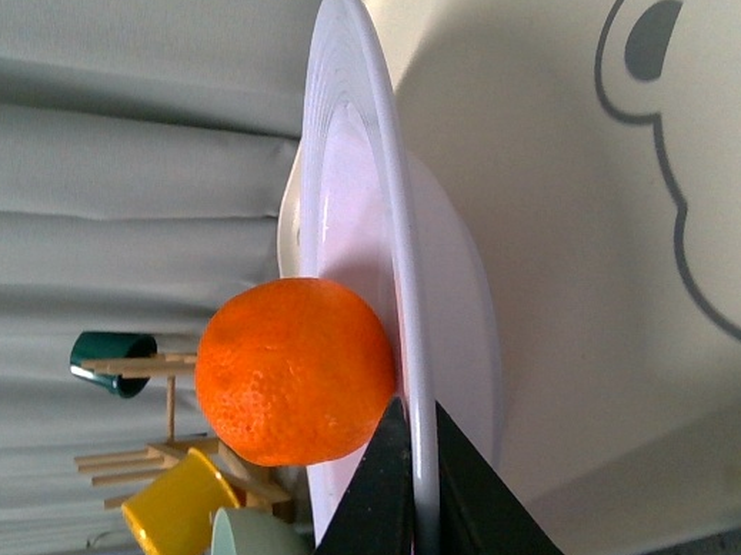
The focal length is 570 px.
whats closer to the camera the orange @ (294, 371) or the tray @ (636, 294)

The tray.

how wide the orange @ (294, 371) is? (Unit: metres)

0.055 metres.

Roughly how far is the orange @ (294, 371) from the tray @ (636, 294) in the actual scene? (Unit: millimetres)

81 millimetres.

